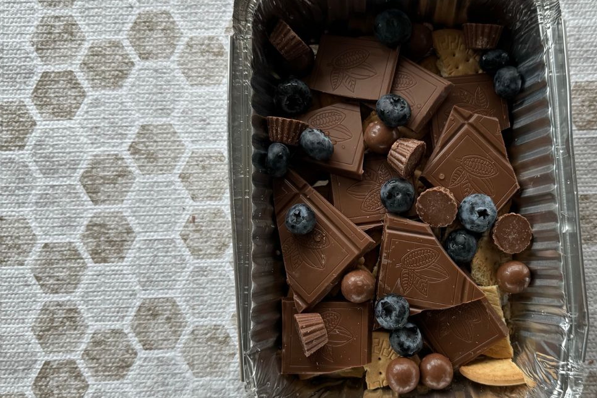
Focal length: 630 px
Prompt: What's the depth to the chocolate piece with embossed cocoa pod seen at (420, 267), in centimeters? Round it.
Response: around 27 centimeters

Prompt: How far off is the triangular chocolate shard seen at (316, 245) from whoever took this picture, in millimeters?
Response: around 272 millimeters

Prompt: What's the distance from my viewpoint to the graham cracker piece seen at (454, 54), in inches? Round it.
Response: around 11 inches

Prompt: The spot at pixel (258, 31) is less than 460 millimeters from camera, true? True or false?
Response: true

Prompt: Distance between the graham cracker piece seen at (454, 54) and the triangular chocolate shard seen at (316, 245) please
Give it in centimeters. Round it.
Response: around 11 centimeters

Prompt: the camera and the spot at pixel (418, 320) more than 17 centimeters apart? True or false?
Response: true

